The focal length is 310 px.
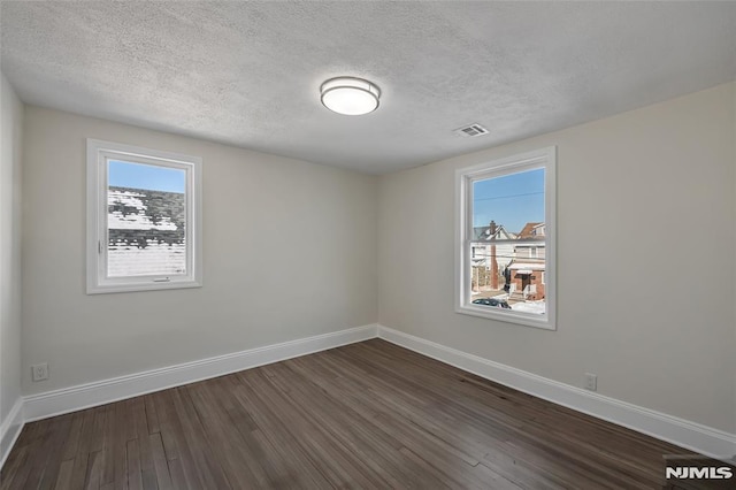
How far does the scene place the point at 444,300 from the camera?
153 inches

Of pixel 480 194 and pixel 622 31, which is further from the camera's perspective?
pixel 480 194

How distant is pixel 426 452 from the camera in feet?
7.00

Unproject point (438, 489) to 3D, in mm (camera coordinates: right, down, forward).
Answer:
(416, 1438, 1804)

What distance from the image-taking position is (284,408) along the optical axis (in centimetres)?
269

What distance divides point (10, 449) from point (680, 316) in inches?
190

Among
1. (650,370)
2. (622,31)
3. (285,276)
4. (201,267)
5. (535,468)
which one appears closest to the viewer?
(622,31)

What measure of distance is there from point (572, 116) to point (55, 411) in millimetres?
4960

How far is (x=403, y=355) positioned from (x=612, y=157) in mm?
3063

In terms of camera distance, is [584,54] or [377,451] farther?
[377,451]

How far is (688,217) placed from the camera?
7.24ft

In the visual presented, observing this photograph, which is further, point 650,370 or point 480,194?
point 480,194

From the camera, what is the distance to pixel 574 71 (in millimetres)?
1939

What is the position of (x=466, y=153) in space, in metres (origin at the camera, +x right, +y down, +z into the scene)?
(1.16, -1.08, 3.62)

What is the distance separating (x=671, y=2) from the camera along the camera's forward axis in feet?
4.59

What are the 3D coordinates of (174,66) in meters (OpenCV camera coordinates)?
(-1.21, -1.11, 1.91)

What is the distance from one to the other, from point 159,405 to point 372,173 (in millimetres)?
3723

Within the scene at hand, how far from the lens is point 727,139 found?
205cm

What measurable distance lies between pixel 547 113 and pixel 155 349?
13.7 ft

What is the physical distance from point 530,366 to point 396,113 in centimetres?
272

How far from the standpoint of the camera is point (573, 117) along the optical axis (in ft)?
8.54

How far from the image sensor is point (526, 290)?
320cm

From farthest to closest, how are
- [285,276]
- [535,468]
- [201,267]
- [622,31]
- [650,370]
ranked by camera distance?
[285,276]
[201,267]
[650,370]
[535,468]
[622,31]
